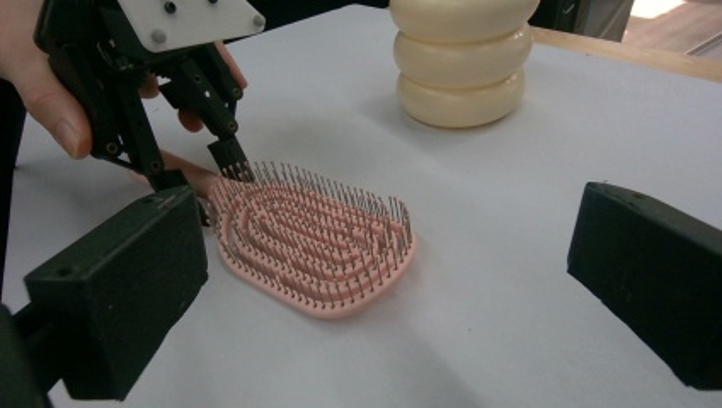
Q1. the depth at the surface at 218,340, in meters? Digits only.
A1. 0.176

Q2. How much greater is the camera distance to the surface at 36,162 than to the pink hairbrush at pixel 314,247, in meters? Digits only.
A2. 0.138

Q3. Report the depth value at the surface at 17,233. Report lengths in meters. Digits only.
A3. 0.262

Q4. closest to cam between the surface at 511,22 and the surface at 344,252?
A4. surface at 344,252

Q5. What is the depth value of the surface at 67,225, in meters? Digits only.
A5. 0.262

